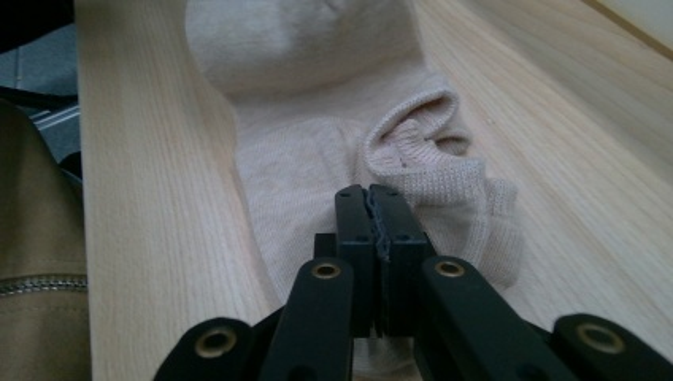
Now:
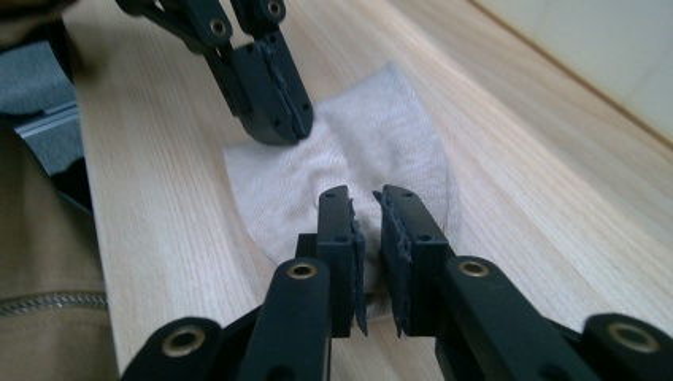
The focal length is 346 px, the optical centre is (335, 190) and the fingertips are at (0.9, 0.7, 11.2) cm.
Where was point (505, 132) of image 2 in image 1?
[559, 117]
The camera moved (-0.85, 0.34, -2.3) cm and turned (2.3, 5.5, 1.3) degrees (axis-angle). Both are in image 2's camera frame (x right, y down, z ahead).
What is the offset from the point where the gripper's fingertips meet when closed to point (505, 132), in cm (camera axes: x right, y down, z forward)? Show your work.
Same point in image 1: (559, 117)
Lens distortion: small
With the camera's turn undone = (559, 117) rotated by (-2.3, -5.5, -1.3) degrees = (512, 131)
Disparity in x = 512 - 505 = 7 px, too small to triangulate
Depth ~ 15.9 cm
Right of the camera = (x - centre x) * depth / focal length = (505 - 335) * 15.9 / 346 = 7.8 cm
Down from the camera = (y - centre y) * depth / focal length = (132 - 190) * 15.9 / 346 = -2.7 cm
From the fingertips = (right, down, depth) - fingertips = (7.8, -2.7, 15.9) - (0.9, 0.7, 11.2) = (6.9, -3.4, 4.7) cm
Would closing now pinch that exact spot? no
